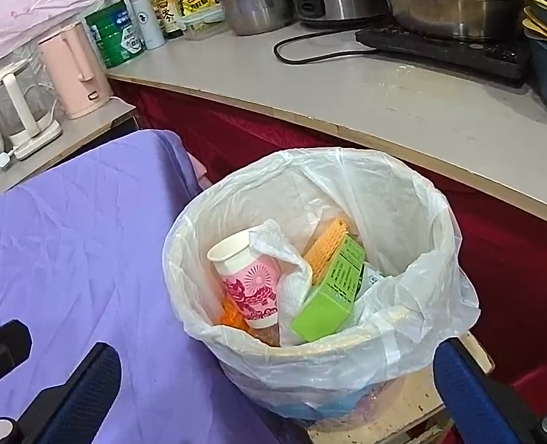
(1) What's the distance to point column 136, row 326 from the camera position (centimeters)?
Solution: Seen from the camera, point column 136, row 326 lies at a depth of 32.2 centimetres.
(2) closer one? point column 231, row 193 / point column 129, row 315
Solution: Of point column 231, row 193 and point column 129, row 315, the shallower in depth is point column 129, row 315.
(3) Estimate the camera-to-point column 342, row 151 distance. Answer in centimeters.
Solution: Relative to the camera, point column 342, row 151 sits at a depth of 40.6 centimetres.
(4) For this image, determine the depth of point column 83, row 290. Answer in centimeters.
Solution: From the lens, point column 83, row 290 is about 36.9 centimetres away.
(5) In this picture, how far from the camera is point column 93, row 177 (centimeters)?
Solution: Point column 93, row 177 lies at roughly 55.6 centimetres from the camera.
